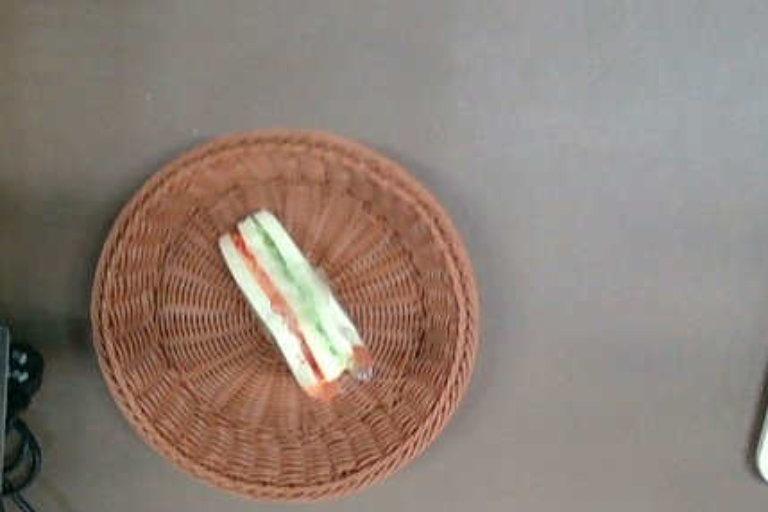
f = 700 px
[request] I'm wondering whether the basket @ column 165, row 369 is less wide than 40 centimetres. Return a boolean.
[reply] true
[request] Camera distance of the basket @ column 165, row 369? Use a full sentence.
[reply] As far as I can tell, the basket @ column 165, row 369 is 57.7 centimetres from the camera.
